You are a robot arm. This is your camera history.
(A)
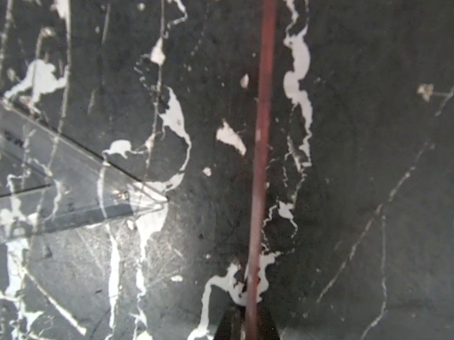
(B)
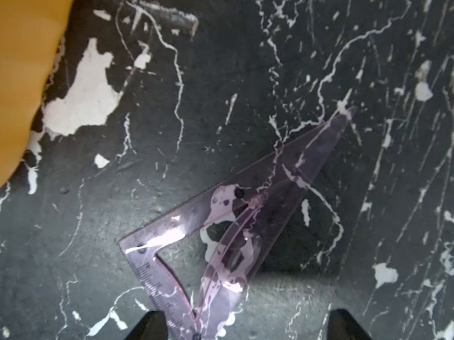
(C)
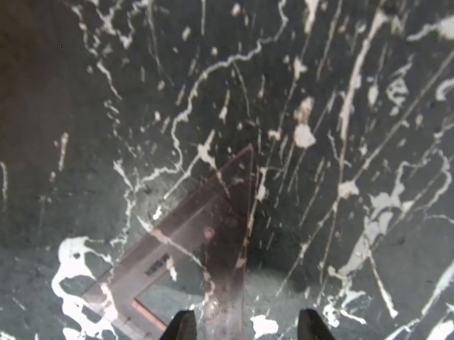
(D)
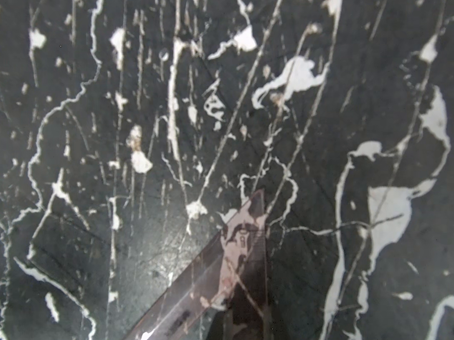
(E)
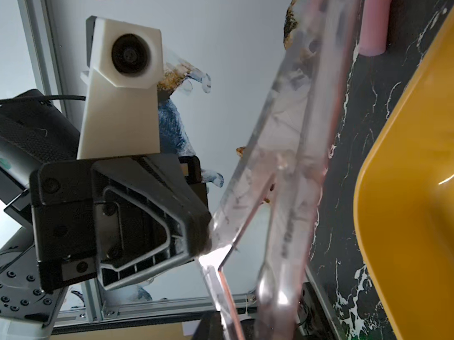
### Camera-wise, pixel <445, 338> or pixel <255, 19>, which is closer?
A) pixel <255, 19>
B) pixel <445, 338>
B) pixel <445, 338>

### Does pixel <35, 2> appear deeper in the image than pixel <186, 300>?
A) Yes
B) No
B) No

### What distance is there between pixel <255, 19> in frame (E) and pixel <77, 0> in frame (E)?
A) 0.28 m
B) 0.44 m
A) 0.28 m

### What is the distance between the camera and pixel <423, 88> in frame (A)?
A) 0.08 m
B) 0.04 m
A) 0.08 m

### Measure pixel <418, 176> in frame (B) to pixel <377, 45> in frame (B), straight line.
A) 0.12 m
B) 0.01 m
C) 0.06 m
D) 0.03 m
C) 0.06 m

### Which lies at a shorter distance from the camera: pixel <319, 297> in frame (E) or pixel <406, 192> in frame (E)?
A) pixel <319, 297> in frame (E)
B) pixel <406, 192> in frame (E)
B) pixel <406, 192> in frame (E)

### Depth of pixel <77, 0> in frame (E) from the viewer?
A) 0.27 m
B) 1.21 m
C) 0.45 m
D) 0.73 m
C) 0.45 m

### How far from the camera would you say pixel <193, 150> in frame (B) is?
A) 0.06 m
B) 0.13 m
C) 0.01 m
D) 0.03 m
B) 0.13 m

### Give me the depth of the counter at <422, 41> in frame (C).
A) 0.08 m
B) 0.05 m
A) 0.08 m

